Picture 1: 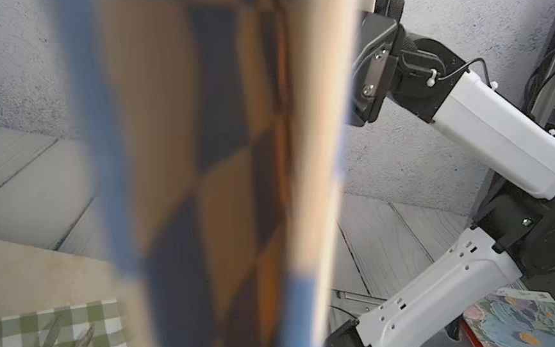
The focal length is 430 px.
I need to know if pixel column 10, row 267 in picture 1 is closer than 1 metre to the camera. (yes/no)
yes
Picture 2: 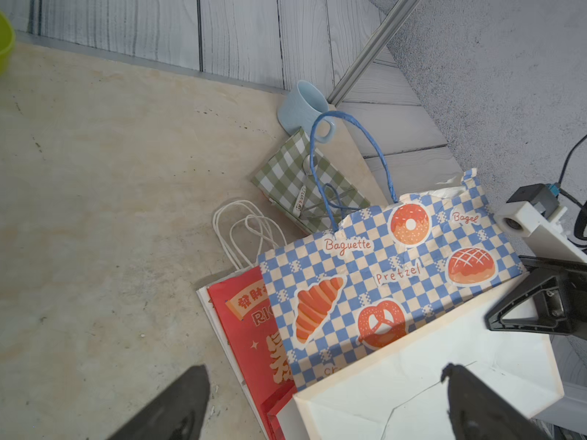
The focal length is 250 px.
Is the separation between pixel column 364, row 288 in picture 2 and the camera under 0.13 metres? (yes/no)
no
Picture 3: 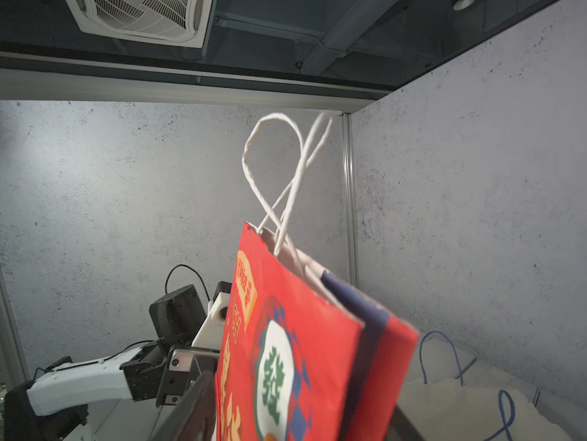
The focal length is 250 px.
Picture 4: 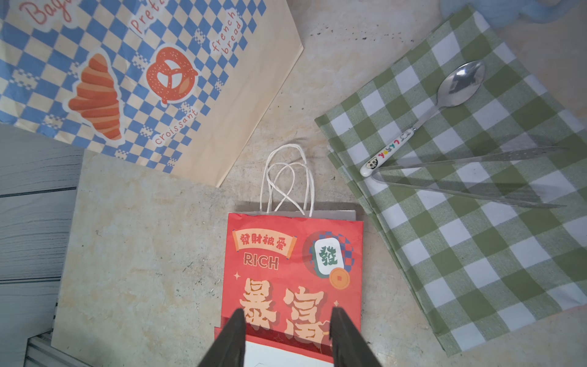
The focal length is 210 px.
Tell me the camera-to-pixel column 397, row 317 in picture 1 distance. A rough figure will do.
around 0.53 metres
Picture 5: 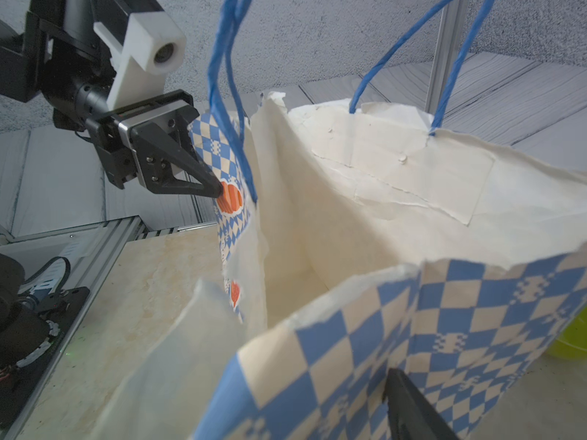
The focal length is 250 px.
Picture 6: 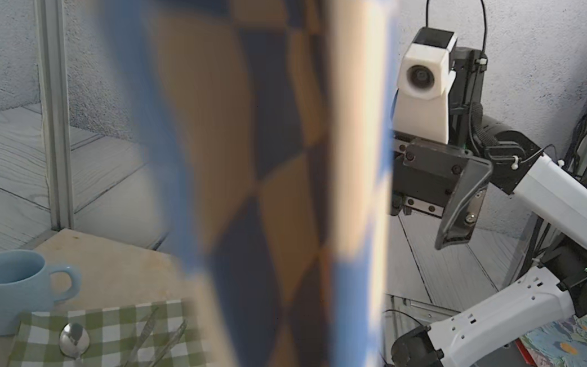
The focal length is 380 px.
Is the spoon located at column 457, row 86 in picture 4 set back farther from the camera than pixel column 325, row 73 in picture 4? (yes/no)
no
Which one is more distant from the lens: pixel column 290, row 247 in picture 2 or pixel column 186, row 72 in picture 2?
pixel column 186, row 72 in picture 2
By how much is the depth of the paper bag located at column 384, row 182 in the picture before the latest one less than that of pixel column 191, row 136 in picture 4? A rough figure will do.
0.09 metres
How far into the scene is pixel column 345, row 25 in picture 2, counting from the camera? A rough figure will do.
around 0.61 metres
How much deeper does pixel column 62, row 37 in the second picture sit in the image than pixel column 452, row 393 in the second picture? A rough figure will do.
around 0.30 metres
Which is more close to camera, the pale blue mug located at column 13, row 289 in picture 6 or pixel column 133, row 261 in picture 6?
the pale blue mug located at column 13, row 289 in picture 6
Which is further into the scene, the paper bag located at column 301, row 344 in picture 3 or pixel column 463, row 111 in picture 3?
pixel column 463, row 111 in picture 3
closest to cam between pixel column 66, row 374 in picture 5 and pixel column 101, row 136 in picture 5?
pixel column 101, row 136 in picture 5
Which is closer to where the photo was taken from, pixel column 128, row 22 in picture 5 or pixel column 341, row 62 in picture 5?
pixel column 128, row 22 in picture 5
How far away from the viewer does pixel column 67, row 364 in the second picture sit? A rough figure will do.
around 0.25 metres
